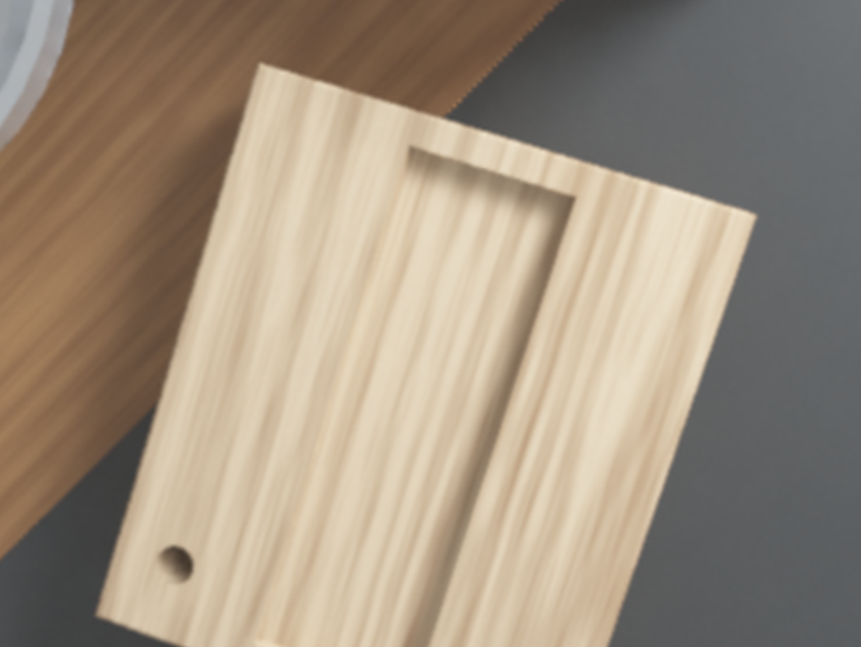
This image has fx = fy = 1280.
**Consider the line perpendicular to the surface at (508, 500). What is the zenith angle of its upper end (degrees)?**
About 0°

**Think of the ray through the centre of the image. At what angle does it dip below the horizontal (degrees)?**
About 83°

